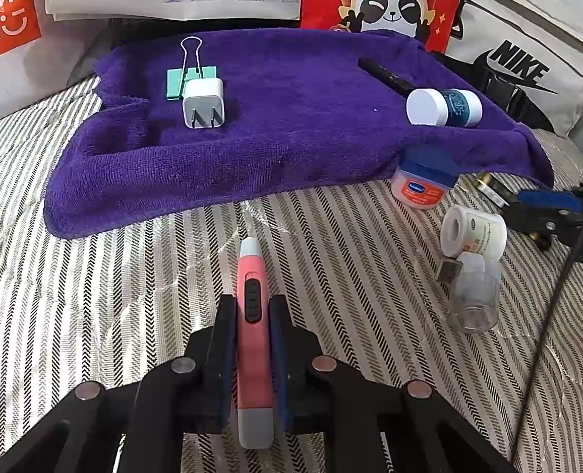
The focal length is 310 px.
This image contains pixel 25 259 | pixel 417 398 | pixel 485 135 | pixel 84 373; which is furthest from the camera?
pixel 485 135

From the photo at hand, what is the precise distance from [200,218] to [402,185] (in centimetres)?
11.4

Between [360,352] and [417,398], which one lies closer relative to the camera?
[417,398]

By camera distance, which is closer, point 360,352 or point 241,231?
point 360,352

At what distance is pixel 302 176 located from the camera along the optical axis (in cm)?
16.1

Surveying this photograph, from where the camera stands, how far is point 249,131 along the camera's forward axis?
0.197 metres

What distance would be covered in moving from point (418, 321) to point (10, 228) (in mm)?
235

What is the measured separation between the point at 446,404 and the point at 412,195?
12.8cm

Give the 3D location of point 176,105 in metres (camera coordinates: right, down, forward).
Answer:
(-0.086, -0.101, 0.210)

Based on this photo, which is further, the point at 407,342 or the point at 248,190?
the point at 248,190

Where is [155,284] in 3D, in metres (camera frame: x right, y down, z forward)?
(-0.060, 0.022, 0.127)

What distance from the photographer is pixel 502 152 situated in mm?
199

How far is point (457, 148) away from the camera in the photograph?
0.177m

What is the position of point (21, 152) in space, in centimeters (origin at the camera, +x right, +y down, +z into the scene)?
(-21.6, -6.8, 17.3)

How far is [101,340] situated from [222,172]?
0.095 meters

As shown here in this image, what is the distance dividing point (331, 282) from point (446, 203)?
0.104 meters

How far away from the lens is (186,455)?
0.087 meters

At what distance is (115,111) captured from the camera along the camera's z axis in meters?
0.150

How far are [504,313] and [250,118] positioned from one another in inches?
8.08

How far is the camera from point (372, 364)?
118 millimetres

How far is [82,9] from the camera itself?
0.470ft

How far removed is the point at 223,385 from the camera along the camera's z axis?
74mm

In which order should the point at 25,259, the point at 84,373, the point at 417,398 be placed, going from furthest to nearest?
1. the point at 25,259
2. the point at 84,373
3. the point at 417,398
